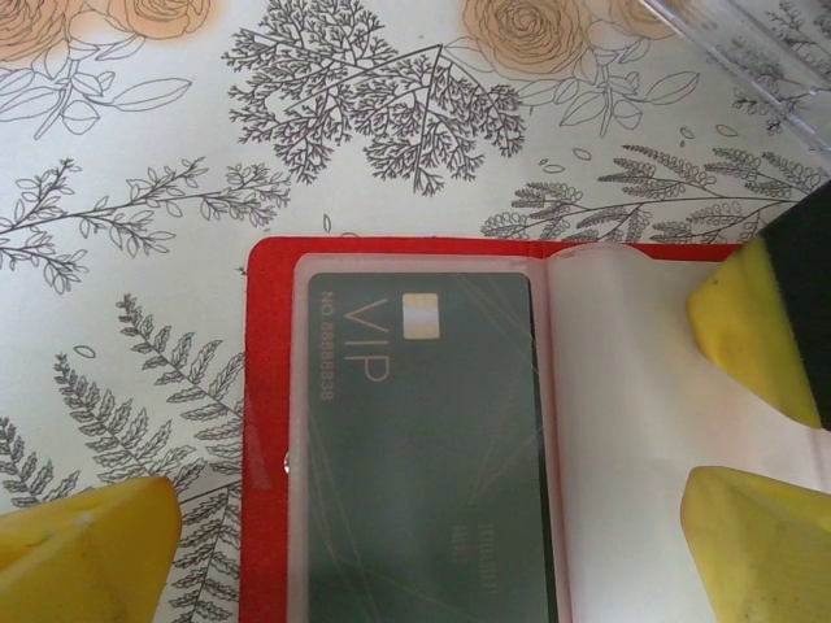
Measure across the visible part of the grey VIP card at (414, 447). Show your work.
Physical span ≈ 5.4 cm
Edge pixels: (308, 447), (542, 447)
Apparent span = 542 - 308 = 234 px
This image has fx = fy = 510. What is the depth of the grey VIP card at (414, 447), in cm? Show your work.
Depth = focal length × physical span / apparent span = 510 × 5.4 / 234 = 11.8 cm
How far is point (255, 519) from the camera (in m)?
0.112
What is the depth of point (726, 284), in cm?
9.9
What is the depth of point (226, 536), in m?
0.114
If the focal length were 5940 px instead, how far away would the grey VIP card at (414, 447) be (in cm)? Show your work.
Depth = focal length × physical span / apparent span = 5940 × 5.4 / 234 = 137.1 cm
